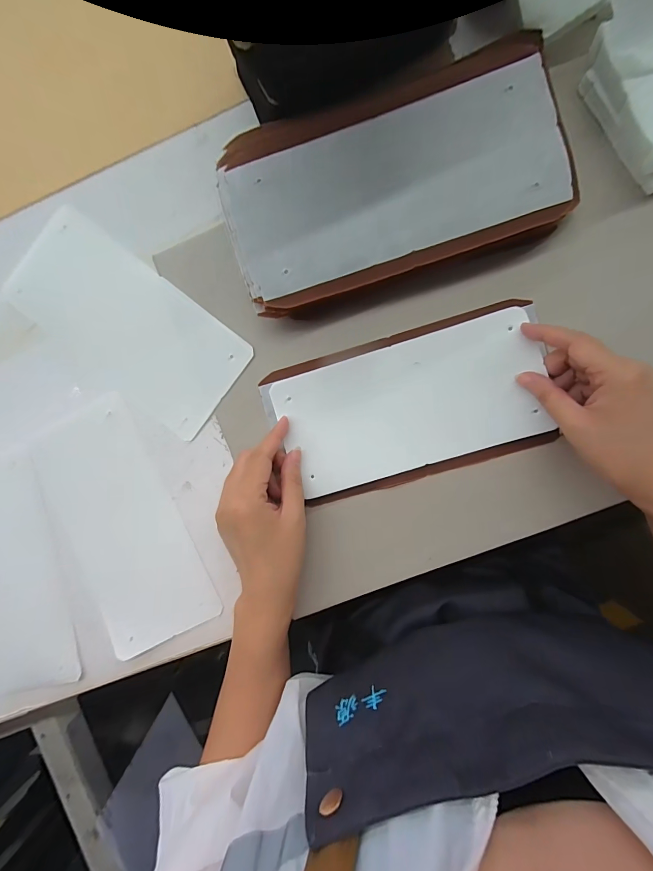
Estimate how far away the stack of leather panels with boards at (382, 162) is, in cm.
31.0
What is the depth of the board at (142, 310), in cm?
36.0
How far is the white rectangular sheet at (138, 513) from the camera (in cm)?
36.6
